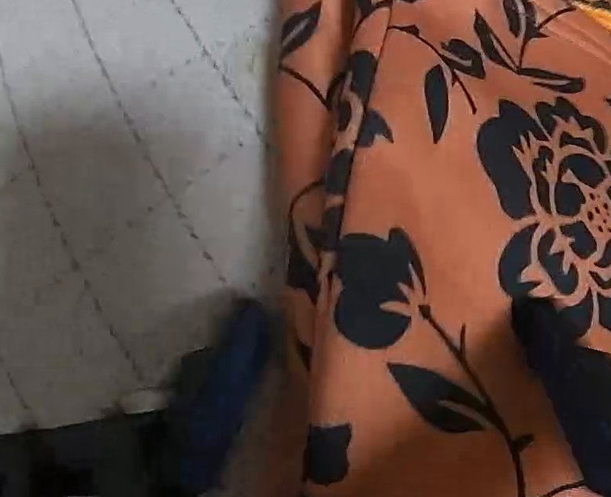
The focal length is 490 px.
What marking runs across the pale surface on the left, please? Lines of dark stitching
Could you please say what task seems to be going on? Handling or folding a cloth
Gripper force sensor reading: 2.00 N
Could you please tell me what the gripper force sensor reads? The gripper force sensor reads 2.00 N.
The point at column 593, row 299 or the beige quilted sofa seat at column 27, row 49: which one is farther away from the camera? The beige quilted sofa seat at column 27, row 49
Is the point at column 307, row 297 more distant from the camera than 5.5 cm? Yes
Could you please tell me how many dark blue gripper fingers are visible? Two dark blue gripper fingers are visible.
